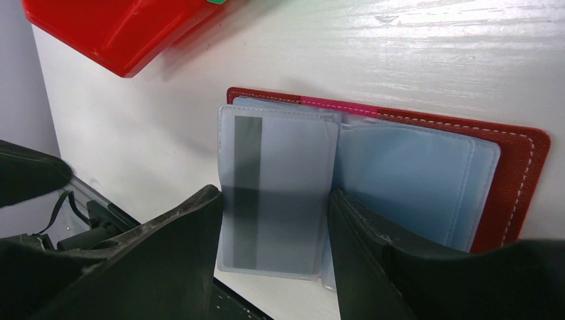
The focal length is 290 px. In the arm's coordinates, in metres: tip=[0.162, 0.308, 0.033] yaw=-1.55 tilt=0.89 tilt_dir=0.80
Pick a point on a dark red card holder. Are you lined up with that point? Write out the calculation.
Dark red card holder: pixel (520, 173)
Where the gripper would land if lowered vertically: (275, 194)
Error right in the picture ~ 0.095 m
Error up in the picture ~ 0.027 m
Picture right, in the arm's axes = (cos(yaw), sin(yaw)) = (cos(-1.55), sin(-1.55)) = (0.021, -1.000)
Picture up, in the arm's axes = (-sin(yaw), cos(yaw)) = (1.000, 0.021)
Move = error right * picture right + error up * picture up = 0.095 * (0.021, -1.000) + 0.027 * (1.000, 0.021) = (0.029, -0.094) m
Target = tip + move = (0.162, 0.308) + (0.029, -0.094) = (0.191, 0.214) m
Length of the move = sqrt(0.029**2 + (-0.094)**2) = 0.098 m
Lined up (within 0.02 m)? 0.098 >= 0.02, so no
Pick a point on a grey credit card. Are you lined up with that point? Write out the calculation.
Grey credit card: pixel (276, 167)
Where the gripper would land if lowered vertically: (275, 194)
Error right in the picture ~ 0.004 m
Error up in the picture ~ 0.017 m
Picture right, in the arm's axes = (cos(yaw), sin(yaw)) = (cos(-1.55), sin(-1.55)) = (0.021, -1.000)
Picture up, in the arm's axes = (-sin(yaw), cos(yaw)) = (1.000, 0.021)
Move = error right * picture right + error up * picture up = 0.004 * (0.021, -1.000) + 0.017 * (1.000, 0.021) = (0.017, -0.004) m
Target = tip + move = (0.162, 0.308) + (0.017, -0.004) = (0.179, 0.304) m
Length of the move = sqrt(0.017**2 + (-0.004)**2) = 0.017 m
Lined up (within 0.02 m)? 0.017 < 0.02, so yes
